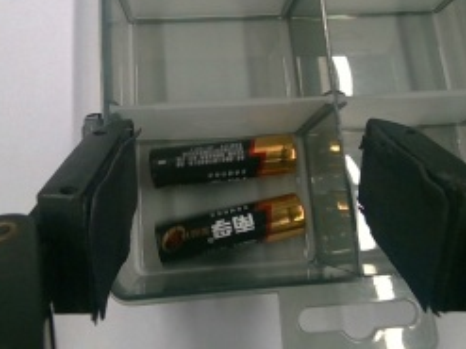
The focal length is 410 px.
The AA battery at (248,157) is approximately 0.013 m in width.
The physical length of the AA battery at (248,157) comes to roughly 0.048 m.
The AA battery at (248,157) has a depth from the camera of 0.138 m.
